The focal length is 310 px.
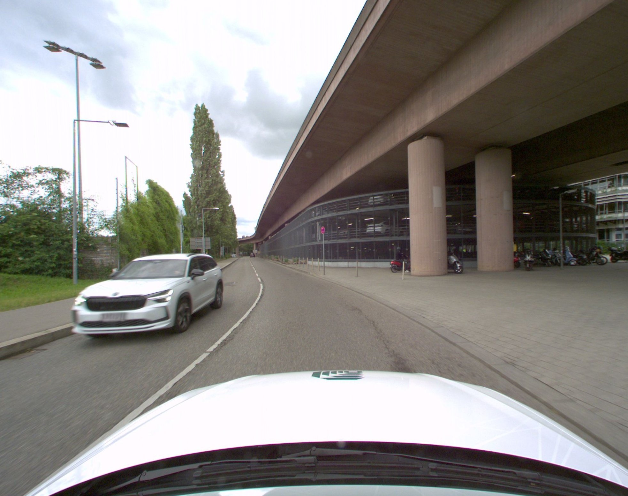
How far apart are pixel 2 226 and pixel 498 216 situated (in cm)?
2569

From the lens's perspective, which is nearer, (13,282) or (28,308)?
(28,308)

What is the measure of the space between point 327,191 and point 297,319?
27489 millimetres

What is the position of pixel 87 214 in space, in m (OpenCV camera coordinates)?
(-12.56, -1.82, 18.23)

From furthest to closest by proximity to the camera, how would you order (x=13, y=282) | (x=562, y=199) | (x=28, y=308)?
(x=562, y=199) > (x=13, y=282) > (x=28, y=308)

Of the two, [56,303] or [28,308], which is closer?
[28,308]

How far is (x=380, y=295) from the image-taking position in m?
9.95

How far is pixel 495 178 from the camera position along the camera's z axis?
17.6 metres

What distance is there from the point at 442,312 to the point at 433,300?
1653 mm

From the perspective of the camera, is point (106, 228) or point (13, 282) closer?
point (13, 282)

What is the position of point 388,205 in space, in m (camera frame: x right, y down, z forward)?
(6.38, -3.53, 25.92)

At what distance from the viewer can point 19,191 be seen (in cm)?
1675

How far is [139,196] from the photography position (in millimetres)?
24169

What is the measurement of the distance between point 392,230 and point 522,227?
10442 millimetres

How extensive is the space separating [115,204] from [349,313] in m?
17.4

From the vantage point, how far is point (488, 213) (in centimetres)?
1780

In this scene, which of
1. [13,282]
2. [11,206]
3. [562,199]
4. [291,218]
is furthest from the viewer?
[291,218]

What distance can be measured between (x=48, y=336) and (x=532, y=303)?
34.2ft

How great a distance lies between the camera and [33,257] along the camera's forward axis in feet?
52.9

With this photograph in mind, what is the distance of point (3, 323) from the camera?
7.02m

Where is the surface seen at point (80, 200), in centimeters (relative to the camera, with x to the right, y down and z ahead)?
(-1274, -258, 1795)

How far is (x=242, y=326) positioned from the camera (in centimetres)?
662

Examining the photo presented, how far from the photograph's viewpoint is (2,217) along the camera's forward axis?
16.1 metres
